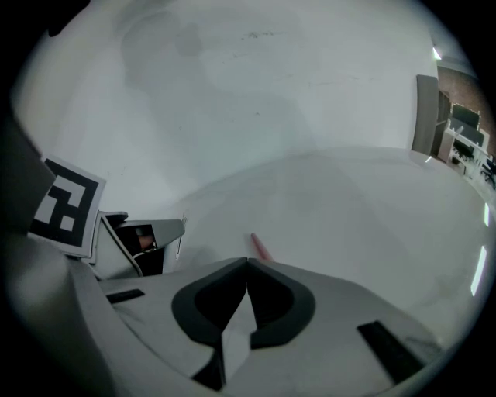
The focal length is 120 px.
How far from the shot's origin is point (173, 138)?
0.241m

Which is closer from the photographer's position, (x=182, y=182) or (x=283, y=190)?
(x=283, y=190)

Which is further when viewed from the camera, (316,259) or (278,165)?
(278,165)

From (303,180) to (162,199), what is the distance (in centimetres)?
39.8

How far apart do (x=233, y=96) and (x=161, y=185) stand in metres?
0.307

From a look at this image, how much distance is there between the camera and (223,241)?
173 millimetres

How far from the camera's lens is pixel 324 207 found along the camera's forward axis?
0.151 meters

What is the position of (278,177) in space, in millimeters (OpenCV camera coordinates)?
(66, -43, 238)

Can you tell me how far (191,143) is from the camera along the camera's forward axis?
254 millimetres

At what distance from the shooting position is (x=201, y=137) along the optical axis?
250mm

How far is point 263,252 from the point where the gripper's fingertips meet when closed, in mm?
41

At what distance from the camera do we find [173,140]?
9.62 inches

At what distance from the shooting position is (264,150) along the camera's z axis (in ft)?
0.920

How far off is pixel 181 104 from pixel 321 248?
14.33 inches

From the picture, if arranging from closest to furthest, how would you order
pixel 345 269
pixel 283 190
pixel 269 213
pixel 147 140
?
pixel 345 269, pixel 269 213, pixel 283 190, pixel 147 140

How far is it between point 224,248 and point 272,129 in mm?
270

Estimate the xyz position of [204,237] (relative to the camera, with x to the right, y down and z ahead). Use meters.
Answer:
(-0.074, 0.068, 0.191)

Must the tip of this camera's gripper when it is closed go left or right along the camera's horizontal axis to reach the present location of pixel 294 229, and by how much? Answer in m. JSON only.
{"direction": "right", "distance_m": 0.070}

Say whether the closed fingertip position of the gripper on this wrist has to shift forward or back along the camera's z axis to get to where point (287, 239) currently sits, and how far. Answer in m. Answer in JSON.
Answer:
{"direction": "forward", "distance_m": 0.033}

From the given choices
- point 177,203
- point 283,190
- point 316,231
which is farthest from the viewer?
point 177,203

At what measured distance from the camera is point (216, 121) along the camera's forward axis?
0.234m

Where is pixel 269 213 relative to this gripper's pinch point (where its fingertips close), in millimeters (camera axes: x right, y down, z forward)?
(42, -29, 73)

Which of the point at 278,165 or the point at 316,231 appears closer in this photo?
the point at 316,231

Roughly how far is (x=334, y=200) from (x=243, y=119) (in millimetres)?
244

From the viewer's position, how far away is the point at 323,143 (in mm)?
270

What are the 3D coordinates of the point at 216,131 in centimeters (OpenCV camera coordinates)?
(-7.0, -15.6, 24.6)

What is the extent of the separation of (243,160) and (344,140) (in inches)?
11.98
